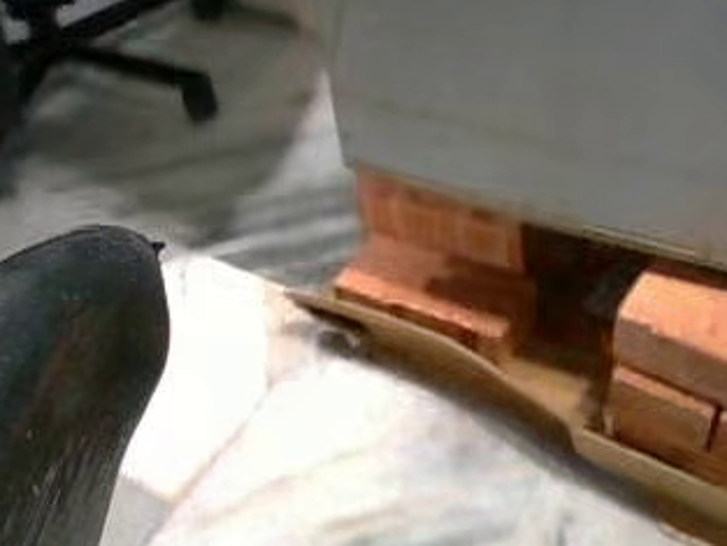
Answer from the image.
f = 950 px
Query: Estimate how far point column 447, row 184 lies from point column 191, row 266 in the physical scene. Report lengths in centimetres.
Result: 41.8
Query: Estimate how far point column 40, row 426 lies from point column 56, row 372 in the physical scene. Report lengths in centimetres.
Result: 0.4
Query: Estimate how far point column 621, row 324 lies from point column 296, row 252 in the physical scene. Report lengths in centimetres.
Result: 48.4
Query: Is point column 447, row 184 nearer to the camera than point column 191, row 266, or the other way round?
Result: point column 447, row 184
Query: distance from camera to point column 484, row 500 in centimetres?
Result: 90.1
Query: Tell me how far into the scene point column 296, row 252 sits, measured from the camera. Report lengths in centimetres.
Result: 117.6
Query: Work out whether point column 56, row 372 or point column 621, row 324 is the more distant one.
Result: point column 621, row 324
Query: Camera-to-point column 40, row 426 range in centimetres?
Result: 7.3
